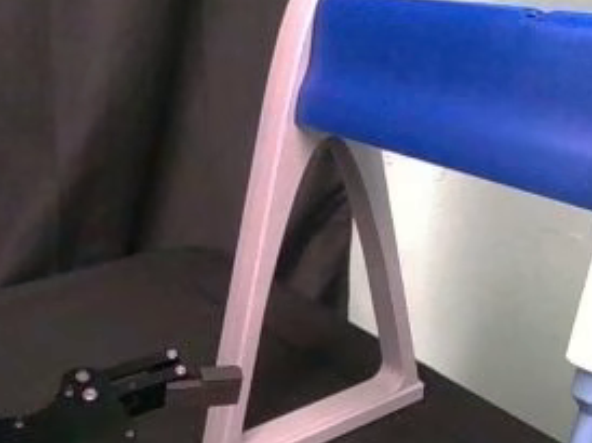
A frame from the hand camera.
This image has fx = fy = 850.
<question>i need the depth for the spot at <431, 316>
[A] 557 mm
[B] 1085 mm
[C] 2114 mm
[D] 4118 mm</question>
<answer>[B] 1085 mm</answer>
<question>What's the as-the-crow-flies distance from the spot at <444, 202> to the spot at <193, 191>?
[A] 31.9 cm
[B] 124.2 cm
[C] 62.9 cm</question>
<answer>[A] 31.9 cm</answer>
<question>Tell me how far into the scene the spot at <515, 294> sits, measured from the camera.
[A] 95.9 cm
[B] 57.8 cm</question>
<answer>[A] 95.9 cm</answer>
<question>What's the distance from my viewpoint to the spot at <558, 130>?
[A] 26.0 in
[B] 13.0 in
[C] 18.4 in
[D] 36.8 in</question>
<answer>[B] 13.0 in</answer>
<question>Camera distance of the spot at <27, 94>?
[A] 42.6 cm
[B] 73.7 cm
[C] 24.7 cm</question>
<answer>[B] 73.7 cm</answer>
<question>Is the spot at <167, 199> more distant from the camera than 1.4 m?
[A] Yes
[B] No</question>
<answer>[B] No</answer>
